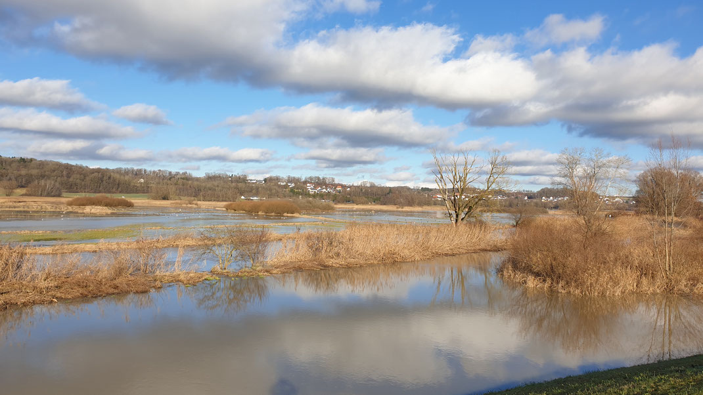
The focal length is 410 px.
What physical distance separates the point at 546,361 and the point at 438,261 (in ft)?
51.8

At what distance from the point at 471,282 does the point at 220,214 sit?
5537cm

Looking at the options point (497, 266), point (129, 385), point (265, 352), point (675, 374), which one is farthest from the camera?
point (497, 266)

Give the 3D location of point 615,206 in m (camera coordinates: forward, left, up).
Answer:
(33.34, -21.37, -0.72)

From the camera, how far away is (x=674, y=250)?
18859mm

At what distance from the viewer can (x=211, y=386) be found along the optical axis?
8516 mm

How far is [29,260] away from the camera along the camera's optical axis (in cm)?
1478

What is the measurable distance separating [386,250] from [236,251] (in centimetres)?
885

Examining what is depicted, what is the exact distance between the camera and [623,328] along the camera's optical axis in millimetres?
13117

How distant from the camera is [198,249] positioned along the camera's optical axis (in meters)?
25.5

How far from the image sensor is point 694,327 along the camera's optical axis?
13258 millimetres

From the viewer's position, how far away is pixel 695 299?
16422 mm

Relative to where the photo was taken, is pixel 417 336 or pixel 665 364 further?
pixel 417 336

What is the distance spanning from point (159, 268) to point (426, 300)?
1180cm

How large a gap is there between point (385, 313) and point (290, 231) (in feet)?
86.6

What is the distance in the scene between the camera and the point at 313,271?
2158cm

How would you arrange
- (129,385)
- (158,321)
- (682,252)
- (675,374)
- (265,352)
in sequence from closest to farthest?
1. (675,374)
2. (129,385)
3. (265,352)
4. (158,321)
5. (682,252)

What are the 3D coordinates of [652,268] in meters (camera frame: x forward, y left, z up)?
(18.23, -13.28, -3.15)

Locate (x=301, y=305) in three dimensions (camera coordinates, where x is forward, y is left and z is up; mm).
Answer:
(15000, 1803, -3928)

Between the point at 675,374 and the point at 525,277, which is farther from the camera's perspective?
the point at 525,277

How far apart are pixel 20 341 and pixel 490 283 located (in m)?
18.0

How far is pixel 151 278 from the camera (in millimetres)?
17156

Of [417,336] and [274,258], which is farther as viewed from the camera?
[274,258]
